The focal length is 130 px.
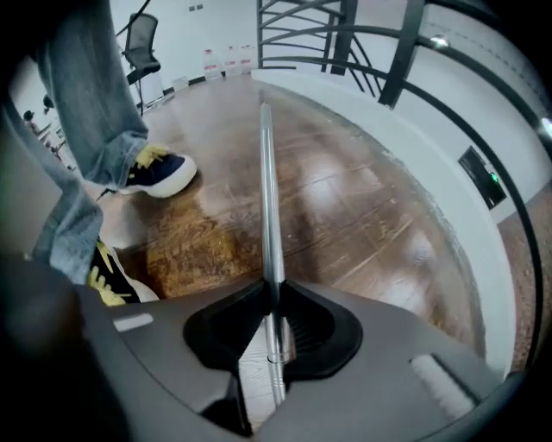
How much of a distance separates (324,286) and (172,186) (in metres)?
0.297

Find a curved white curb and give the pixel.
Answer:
(414, 164)

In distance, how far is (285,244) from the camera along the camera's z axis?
0.182 meters

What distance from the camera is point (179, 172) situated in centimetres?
19.6

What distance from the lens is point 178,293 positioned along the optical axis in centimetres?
14.0

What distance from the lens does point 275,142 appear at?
0.971 ft

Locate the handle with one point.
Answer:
(267, 198)

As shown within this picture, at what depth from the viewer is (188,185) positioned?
22.5 cm

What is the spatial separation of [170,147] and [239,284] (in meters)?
0.425

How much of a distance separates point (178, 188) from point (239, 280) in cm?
19.6

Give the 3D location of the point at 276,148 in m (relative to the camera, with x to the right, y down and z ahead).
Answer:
(0.000, -0.166, 0.285)

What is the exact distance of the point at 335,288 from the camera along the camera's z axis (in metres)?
0.154

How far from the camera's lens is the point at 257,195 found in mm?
217

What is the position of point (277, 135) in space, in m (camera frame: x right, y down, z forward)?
(0.002, -0.224, 0.315)

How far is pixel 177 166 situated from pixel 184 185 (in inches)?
1.47

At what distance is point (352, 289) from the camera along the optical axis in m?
0.154
